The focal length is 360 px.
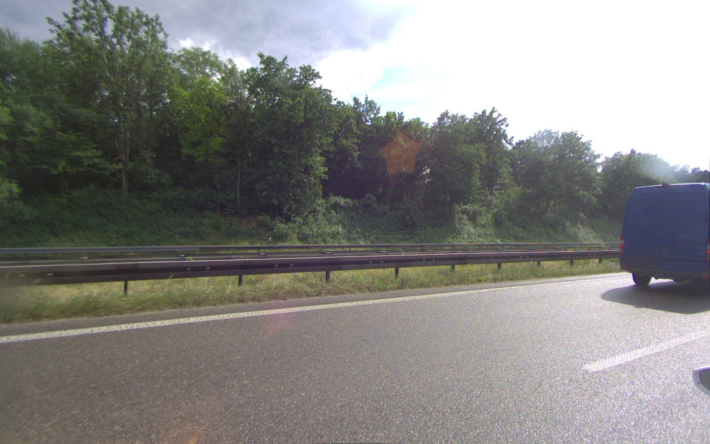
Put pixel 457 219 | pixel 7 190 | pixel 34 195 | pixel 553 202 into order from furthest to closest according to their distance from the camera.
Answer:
pixel 553 202, pixel 457 219, pixel 34 195, pixel 7 190

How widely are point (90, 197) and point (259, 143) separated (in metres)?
14.2

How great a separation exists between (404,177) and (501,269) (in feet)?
116

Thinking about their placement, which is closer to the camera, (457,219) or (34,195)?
(34,195)

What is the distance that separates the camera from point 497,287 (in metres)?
8.78

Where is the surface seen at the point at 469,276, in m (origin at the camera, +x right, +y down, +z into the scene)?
(3.01, 1.34, 9.79)

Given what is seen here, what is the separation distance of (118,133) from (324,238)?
19.3 metres

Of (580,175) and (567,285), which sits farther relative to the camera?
(580,175)

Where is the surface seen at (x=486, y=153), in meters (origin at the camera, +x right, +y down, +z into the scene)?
(19.24, -10.16, 54.39)

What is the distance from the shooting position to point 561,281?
9.71 metres

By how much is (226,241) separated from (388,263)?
78.4ft

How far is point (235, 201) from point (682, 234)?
32.5 meters

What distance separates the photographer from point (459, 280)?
957 centimetres

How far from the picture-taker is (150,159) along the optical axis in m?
36.6

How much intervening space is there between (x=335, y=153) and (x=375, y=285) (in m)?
42.8

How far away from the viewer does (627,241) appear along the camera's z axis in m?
8.57

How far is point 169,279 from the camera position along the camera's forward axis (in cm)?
790

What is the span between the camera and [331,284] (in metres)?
7.96

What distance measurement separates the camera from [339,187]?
61.0m

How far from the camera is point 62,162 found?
27658 mm

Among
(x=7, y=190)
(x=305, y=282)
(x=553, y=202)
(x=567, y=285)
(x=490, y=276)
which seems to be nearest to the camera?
(x=305, y=282)

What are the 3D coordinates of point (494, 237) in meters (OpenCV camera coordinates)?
(17.01, 1.55, 45.42)

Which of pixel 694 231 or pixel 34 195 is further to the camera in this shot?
pixel 34 195
